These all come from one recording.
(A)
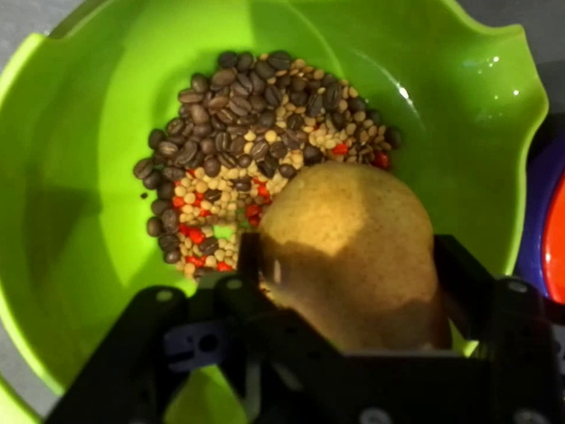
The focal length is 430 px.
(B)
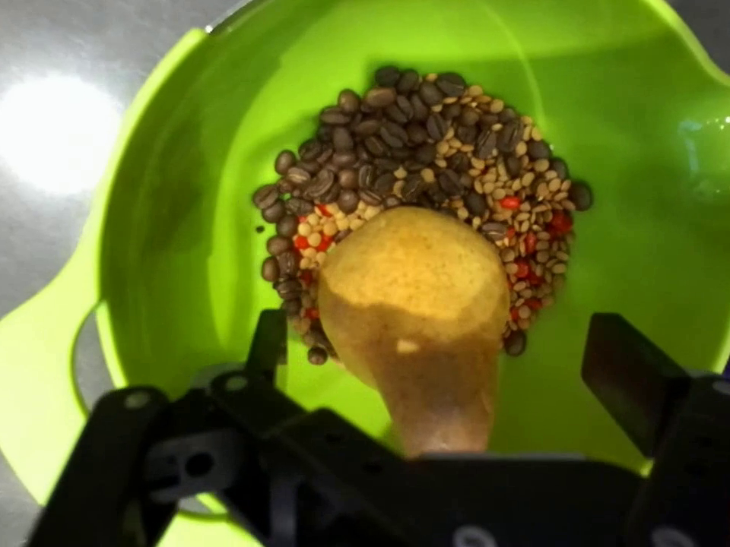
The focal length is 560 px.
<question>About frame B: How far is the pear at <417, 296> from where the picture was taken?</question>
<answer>17.6 centimeters</answer>
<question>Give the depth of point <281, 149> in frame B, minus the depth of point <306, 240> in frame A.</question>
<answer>6.5 centimeters</answer>
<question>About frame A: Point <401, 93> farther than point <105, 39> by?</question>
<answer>4.5 centimeters</answer>
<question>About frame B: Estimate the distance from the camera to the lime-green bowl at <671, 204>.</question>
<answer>19.2 centimeters</answer>
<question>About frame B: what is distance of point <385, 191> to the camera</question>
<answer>21.7 centimeters</answer>
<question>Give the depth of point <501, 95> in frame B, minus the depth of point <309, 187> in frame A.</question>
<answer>5.1 centimeters</answer>
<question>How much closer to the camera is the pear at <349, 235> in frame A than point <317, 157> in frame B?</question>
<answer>6.9 centimeters</answer>
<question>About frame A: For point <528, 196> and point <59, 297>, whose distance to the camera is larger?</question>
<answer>point <528, 196></answer>
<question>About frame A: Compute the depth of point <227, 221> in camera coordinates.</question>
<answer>22.1 centimeters</answer>
